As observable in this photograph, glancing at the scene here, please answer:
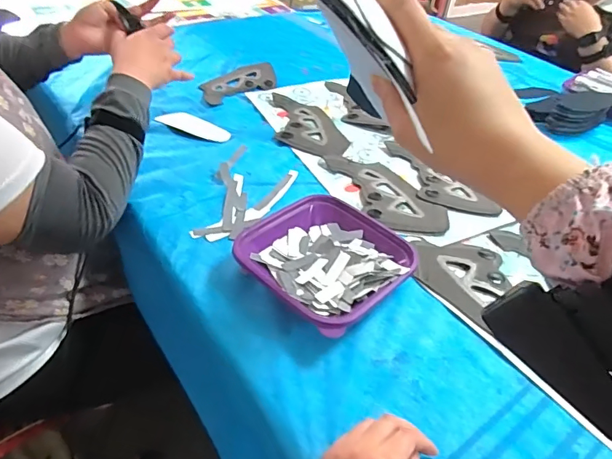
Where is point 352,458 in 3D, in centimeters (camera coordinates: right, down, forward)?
(3.6, 18.2, 35.7)

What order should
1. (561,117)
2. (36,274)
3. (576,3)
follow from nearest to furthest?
(36,274) → (561,117) → (576,3)

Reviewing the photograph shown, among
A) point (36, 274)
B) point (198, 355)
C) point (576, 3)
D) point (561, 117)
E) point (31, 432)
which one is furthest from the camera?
point (576, 3)

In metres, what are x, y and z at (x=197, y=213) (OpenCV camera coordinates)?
(-0.148, -0.022, 0.612)

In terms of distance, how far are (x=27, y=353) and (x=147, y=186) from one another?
10.51 inches

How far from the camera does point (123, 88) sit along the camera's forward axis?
0.580 meters

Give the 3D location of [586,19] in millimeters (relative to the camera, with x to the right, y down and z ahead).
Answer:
(640, -479, 1039)

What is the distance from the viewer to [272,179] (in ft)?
2.223

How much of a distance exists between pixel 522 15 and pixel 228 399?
121.0cm

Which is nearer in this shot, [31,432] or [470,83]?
[470,83]

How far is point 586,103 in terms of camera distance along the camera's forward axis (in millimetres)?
826

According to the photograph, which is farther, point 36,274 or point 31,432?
point 31,432

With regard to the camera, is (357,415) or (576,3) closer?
(357,415)

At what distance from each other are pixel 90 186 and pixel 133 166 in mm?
73

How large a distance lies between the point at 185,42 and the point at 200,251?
1.934ft

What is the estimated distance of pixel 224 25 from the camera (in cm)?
106.3

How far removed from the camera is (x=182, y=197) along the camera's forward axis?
63.2cm

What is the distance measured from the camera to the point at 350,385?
0.445 m

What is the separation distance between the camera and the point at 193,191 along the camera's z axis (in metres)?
0.645

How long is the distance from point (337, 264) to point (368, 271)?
1.47 inches

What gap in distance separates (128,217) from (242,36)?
2.009ft

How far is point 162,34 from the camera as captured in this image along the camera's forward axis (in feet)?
2.168

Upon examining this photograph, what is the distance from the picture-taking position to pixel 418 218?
63.5 cm
